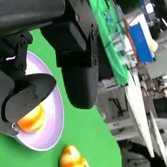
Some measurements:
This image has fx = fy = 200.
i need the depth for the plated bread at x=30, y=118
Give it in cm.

33.1 centimetres

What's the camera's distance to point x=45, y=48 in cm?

52.1 centimetres

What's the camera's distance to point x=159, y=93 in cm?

463.8 centimetres

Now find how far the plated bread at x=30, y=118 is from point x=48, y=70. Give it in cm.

14.8 centimetres

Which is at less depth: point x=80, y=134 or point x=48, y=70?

point x=48, y=70

